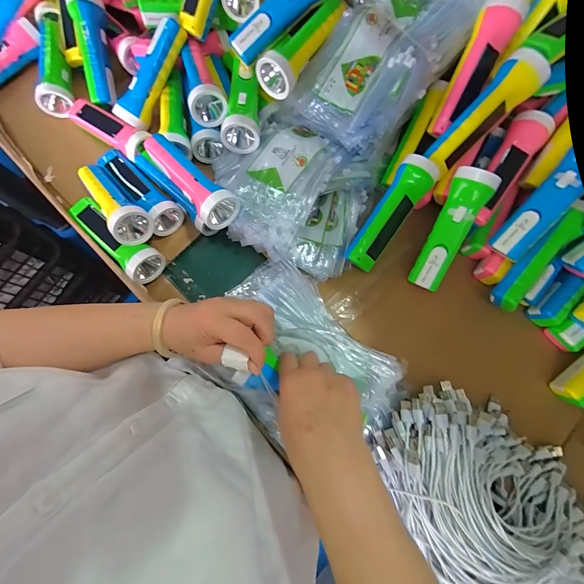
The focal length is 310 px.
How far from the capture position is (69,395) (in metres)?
0.24

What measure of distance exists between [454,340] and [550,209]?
0.666 ft

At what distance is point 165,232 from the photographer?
18.74 inches

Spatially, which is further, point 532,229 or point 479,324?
point 479,324

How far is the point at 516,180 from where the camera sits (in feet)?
1.41

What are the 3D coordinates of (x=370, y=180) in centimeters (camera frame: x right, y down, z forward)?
(11.4, -16.2, 44.3)

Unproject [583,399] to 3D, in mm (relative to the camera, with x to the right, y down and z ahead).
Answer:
(363, 133, 380)

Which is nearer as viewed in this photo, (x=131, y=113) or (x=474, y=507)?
(x=474, y=507)

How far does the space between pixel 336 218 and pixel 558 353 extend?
365mm

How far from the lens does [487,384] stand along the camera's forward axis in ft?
1.35

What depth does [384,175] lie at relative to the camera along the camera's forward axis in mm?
459

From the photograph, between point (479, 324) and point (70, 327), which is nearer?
point (70, 327)

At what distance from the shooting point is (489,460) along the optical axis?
0.36 metres

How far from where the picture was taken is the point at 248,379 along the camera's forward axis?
339 millimetres

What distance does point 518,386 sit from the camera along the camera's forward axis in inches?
16.31

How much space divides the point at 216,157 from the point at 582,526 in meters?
0.69

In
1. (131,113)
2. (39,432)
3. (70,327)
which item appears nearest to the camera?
(39,432)

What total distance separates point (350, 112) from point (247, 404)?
41.7 centimetres

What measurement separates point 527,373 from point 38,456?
1.756ft

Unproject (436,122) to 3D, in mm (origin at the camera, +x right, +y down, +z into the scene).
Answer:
(201, -236, 424)

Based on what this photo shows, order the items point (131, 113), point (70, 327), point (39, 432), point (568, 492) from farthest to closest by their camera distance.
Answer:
point (131, 113)
point (568, 492)
point (70, 327)
point (39, 432)

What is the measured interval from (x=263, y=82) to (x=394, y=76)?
17.6 cm

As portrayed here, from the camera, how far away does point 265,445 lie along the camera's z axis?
1.211 ft
